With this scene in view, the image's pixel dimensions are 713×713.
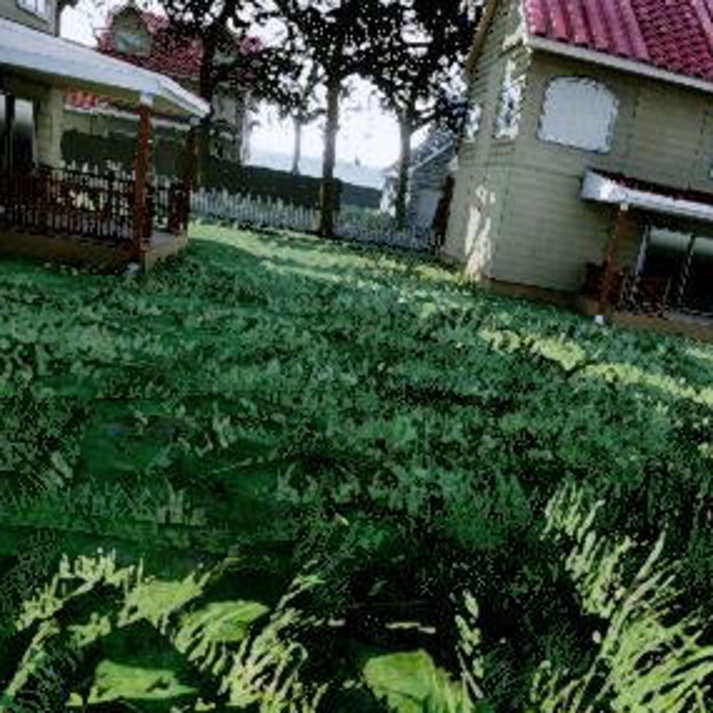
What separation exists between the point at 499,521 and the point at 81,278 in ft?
29.7

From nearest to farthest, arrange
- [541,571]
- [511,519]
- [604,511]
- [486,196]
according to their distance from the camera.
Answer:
1. [541,571]
2. [511,519]
3. [604,511]
4. [486,196]

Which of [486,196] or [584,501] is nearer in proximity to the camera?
[584,501]

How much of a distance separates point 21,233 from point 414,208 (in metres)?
35.6

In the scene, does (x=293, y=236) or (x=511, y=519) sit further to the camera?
(x=293, y=236)

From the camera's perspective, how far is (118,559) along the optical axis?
449cm

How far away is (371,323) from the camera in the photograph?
43.4ft

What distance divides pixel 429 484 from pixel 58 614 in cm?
304

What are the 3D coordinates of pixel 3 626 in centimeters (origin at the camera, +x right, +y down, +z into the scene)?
(-152, 121, 376)

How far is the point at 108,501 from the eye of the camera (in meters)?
5.22

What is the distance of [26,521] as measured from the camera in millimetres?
4754

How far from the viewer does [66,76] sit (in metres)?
14.0

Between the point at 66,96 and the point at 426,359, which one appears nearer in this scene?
the point at 426,359

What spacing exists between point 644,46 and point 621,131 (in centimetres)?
209

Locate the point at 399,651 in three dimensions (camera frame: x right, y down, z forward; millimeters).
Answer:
(222, 1453, 3832)

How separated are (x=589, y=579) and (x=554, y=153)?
59.3ft

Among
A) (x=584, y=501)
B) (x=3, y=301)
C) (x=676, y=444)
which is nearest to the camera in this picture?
(x=584, y=501)

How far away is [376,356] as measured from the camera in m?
10.6

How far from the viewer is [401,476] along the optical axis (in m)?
6.21

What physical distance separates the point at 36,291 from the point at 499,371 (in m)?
6.11

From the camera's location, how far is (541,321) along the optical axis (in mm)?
16880

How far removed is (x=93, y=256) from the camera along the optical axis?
48.0 ft

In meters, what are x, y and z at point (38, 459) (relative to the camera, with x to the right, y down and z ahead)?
(-2.06, 0.72, 5.77)
